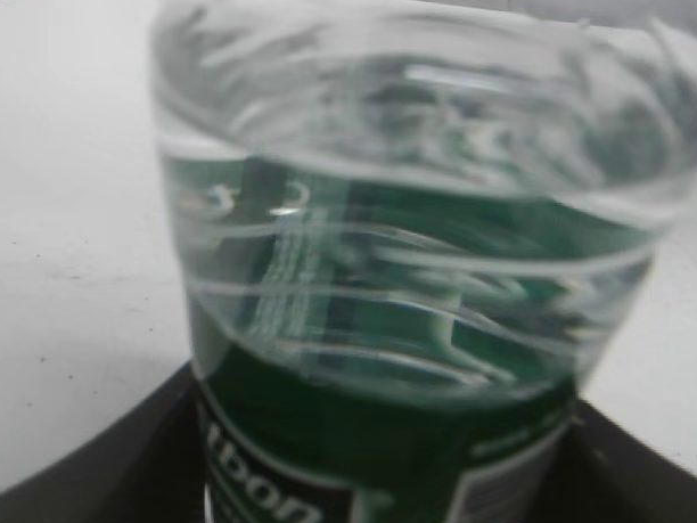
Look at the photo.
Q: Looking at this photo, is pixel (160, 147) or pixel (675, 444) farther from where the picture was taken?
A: Pixel (160, 147).
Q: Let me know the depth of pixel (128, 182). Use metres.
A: 0.240 m.
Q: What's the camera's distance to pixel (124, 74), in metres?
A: 0.331 m.
